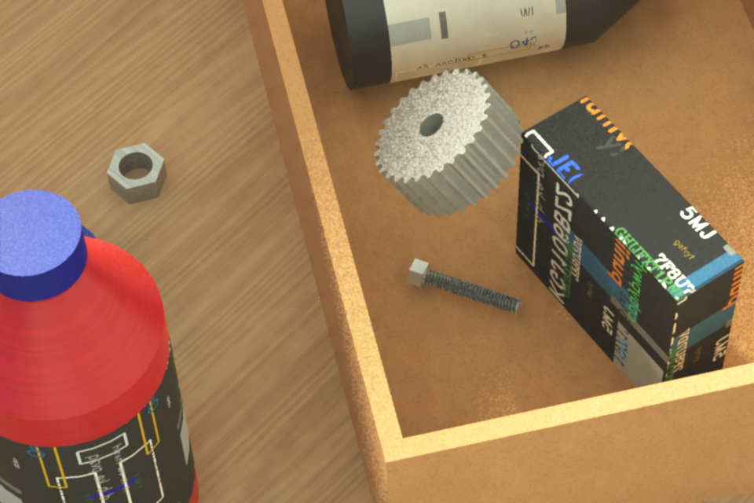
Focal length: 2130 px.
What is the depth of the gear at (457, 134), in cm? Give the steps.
Actual size ≈ 4.6 cm
Edge pixels: (400, 192), (498, 94)
Size in the image = √((498 − 400)² + (192 − 94)²) = 139 px
Distance = focal length × actual size / size in the image = 2130 × 4.6 / 139 = 70.5 cm
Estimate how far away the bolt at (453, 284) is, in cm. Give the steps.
Actual size ≈ 4.2 cm
Edge pixels: (409, 270), (520, 307)
Size in the image = √((520 − 409)² + (307 − 270)²) = 117 px
Distance = focal length × actual size / size in the image = 2130 × 4.2 / 117 = 76.5 cm
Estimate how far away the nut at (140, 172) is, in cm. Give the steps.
Actual size ≈ 2.2 cm
Edge pixels: (108, 180), (164, 167)
Size in the image = √((164 − 108)² + (180 − 167)²) = 57 px
Distance = focal length × actual size / size in the image = 2130 × 2.2 / 57 = 82.2 cm
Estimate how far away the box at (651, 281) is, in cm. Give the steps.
Actual size ≈ 10.7 cm
Edge pixels: (521, 134), (723, 362)
Size in the image = √((723 − 521)² + (362 − 134)²) = 305 px
Distance = focal length × actual size / size in the image = 2130 × 10.7 / 305 = 74.7 cm
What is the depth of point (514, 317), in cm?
76.9
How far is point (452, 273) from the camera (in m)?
0.780
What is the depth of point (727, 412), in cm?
67.9
